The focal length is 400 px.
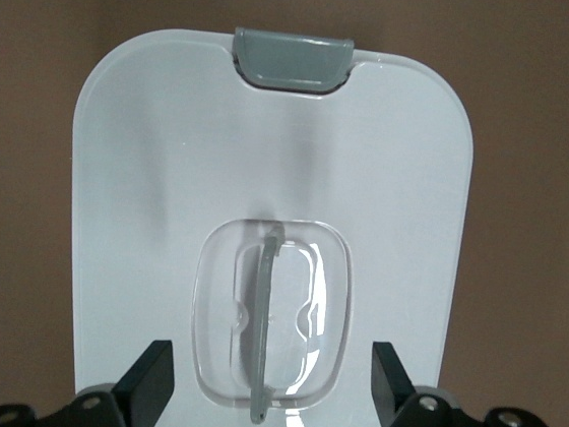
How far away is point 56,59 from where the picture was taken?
1.145ft

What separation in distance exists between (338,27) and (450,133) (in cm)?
18.9

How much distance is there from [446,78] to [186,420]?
1.214 feet

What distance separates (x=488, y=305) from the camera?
16.84 inches

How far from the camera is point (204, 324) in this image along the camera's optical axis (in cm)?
24.3

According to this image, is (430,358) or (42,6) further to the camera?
(42,6)

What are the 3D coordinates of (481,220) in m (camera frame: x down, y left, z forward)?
(0.007, -0.209, 0.410)

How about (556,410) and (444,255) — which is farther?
(556,410)

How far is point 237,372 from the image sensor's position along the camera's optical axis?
25.1cm

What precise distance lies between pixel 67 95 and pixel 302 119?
0.247 m

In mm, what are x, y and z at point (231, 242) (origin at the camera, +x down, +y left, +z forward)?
(17, 31, 235)

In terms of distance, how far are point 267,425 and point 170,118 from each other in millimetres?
203

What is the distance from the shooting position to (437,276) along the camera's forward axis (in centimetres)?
24.9

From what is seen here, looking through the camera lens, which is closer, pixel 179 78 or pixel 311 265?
pixel 179 78

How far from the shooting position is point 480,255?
417 mm

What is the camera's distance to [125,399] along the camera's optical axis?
11.7 centimetres

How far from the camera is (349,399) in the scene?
0.261m

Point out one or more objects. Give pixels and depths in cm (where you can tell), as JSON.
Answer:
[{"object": "clear recessed handle", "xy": [274, 317]}, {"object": "white lid", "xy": [395, 174], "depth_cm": 23.4}]
